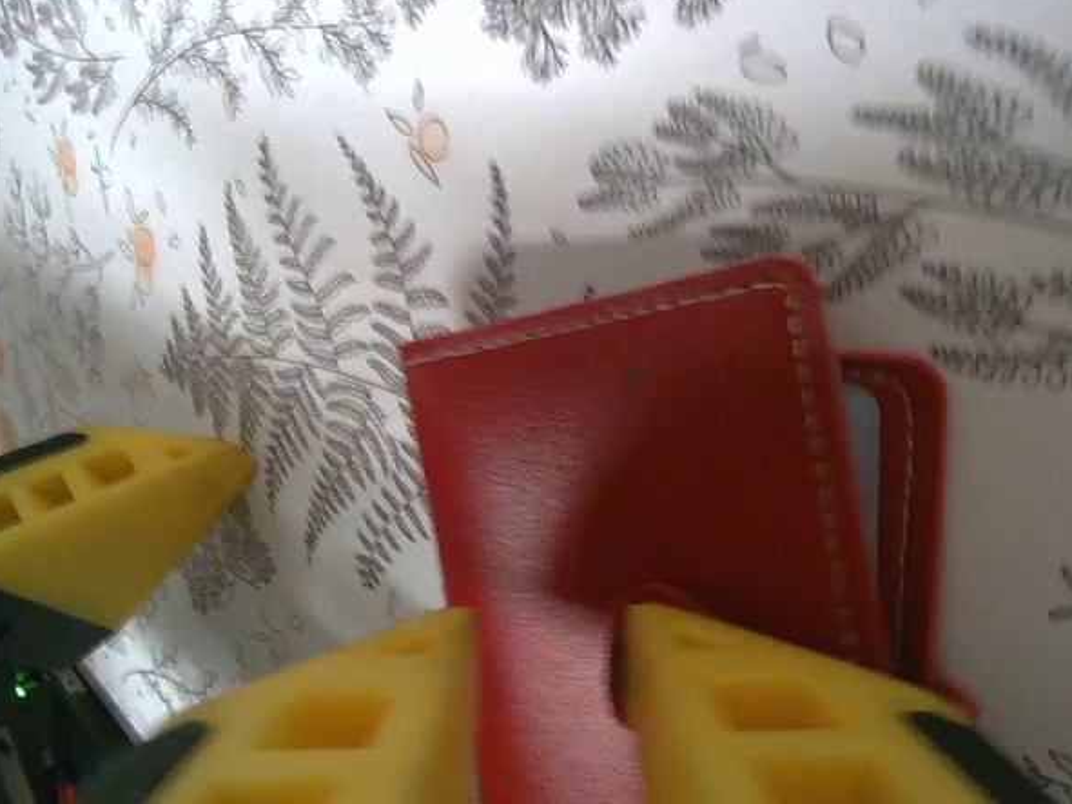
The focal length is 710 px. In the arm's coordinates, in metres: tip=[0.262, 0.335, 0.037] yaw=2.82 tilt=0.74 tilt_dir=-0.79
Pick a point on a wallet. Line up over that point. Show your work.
Wallet: pixel (626, 449)
Where the gripper would land: (582, 619)
Gap right in the image ≈ 0.007 m
Gap up in the image ≈ 0.026 m
Image right, in the arm's axes = (cos(yaw), sin(yaw)) = (cos(2.82), sin(2.82)) = (-0.949, 0.316)
Image up, in the arm's axes = (-sin(yaw), cos(yaw)) = (-0.316, -0.949)
Move = gap right × image right + gap up × image up = 0.007 × (-0.949, 0.316) + 0.026 × (-0.316, -0.949) = (-0.015, -0.022) m
New position = tip + move = (0.262, 0.335) + (-0.015, -0.022) = (0.247, 0.313) m
Length of the move = √((-0.015)² + (-0.022)²) = 0.027 m
Lined up already (within 0.02 m)? 0.027 ≥ 0.02, so no
